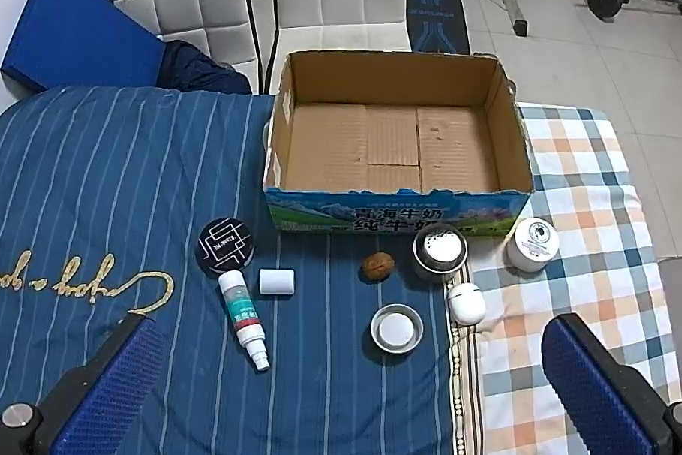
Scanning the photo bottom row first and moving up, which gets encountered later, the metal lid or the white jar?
The white jar
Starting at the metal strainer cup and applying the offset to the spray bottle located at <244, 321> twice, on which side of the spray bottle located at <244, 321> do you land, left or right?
Left
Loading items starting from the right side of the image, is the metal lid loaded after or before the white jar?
After
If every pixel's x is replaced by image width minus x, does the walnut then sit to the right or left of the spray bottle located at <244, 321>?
Left
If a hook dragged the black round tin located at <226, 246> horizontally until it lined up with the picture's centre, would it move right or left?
Right
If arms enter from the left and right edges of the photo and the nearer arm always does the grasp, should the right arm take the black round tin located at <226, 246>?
No
